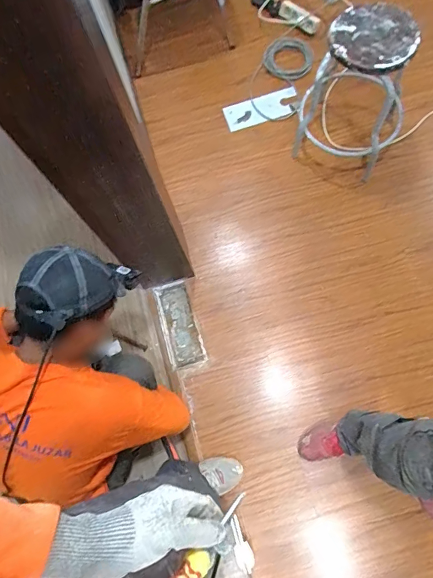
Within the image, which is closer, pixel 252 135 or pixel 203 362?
pixel 203 362

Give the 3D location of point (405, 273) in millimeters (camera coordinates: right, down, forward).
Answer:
(702, -58, 1507)

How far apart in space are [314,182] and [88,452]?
1250mm

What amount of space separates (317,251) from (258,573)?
3.565 feet

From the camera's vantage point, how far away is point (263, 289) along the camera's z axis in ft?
4.983

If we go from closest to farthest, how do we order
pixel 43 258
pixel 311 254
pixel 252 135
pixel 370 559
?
1. pixel 43 258
2. pixel 370 559
3. pixel 311 254
4. pixel 252 135

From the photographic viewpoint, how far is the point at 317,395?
1378 mm

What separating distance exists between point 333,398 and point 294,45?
4.953ft

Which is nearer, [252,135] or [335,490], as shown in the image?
[335,490]

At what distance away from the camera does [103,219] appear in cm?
134.3

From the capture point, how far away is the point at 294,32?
1812mm

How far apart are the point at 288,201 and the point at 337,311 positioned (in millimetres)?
475

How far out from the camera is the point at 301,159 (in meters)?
1.631

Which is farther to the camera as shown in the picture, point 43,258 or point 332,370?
point 332,370

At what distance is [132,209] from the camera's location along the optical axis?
1.325 m

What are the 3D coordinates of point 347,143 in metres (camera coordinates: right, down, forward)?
(0.562, -0.622, 1.734)

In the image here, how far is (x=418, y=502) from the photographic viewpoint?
1.253 meters

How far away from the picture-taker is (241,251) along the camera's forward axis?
156.7 centimetres

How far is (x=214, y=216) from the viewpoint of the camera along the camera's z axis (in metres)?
1.631

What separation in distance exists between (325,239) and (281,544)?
105.0 centimetres

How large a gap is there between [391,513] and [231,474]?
0.509 metres

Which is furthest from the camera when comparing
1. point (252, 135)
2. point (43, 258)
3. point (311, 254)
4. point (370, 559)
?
point (252, 135)

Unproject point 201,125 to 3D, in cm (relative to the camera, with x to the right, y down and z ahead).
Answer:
(-6.7, -71.0, 176.1)
